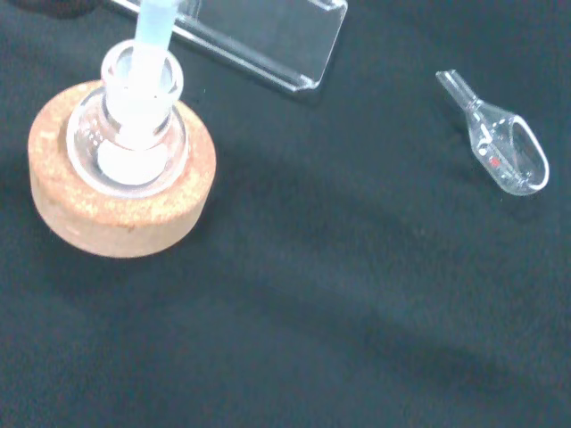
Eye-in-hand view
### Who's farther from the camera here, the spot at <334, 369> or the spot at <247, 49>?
spot at <247, 49>

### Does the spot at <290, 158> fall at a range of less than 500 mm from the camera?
Yes.

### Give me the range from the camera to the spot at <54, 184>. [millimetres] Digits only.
218

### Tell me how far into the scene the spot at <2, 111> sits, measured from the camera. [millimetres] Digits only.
259

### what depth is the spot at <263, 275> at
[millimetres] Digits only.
265

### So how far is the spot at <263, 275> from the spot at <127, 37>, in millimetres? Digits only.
159

